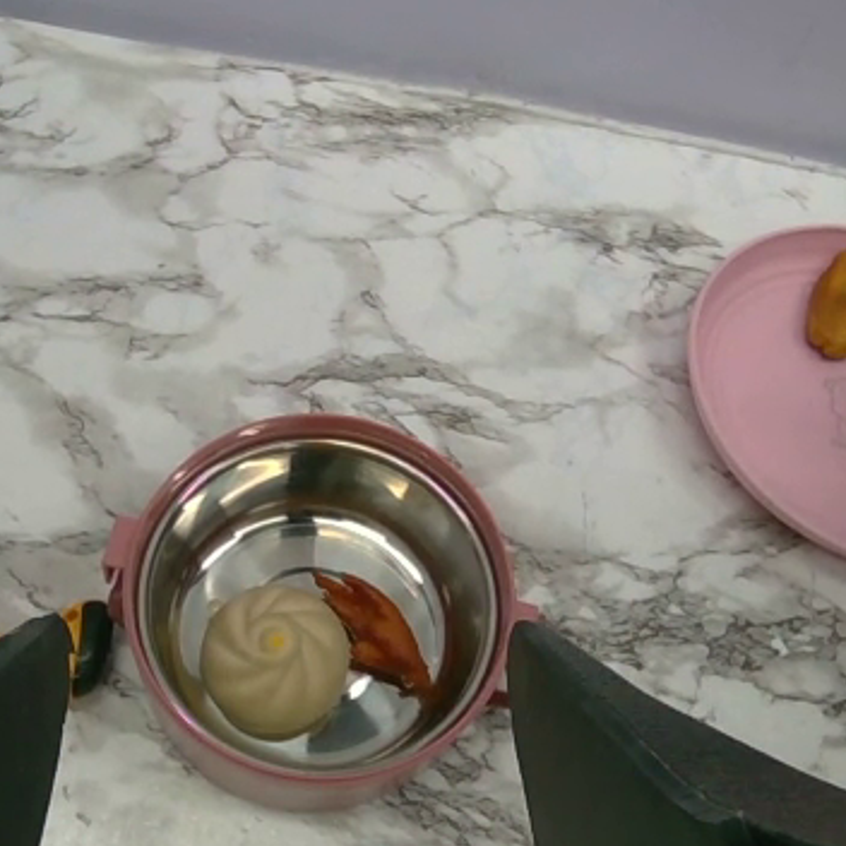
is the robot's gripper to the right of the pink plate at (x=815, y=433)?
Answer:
No
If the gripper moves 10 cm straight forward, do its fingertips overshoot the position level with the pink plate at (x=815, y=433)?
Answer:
No
